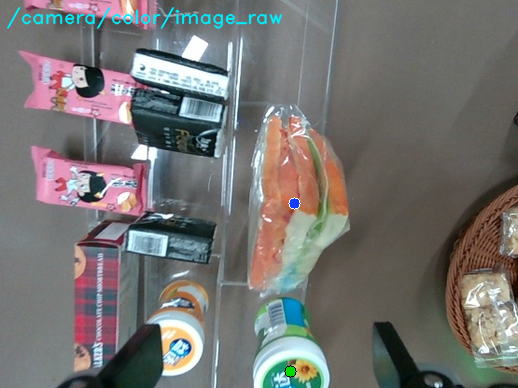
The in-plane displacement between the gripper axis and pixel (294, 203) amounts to 0.010 m to the right and 0.046 m up.
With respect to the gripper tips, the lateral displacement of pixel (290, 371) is 0.007 m to the right.
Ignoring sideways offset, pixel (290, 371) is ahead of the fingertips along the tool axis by 0.087 m.
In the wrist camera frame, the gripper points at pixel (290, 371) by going down.
